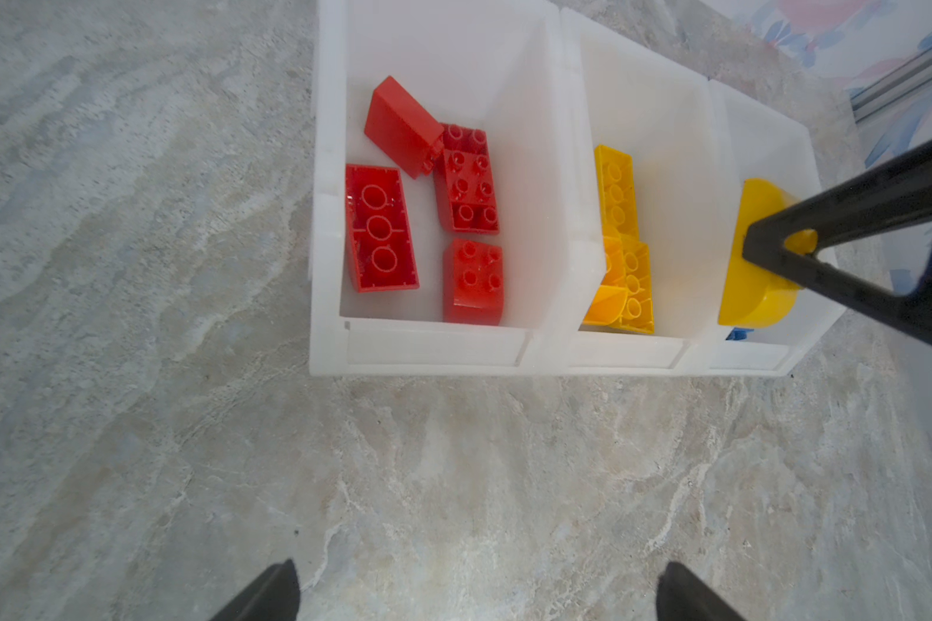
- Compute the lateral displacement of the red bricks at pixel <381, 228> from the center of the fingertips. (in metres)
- Left 0.048 m
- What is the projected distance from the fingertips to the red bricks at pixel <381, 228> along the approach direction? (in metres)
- Around 0.155 m
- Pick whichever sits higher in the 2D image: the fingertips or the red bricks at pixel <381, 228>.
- The red bricks at pixel <381, 228>
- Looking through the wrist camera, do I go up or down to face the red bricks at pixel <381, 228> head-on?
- Up
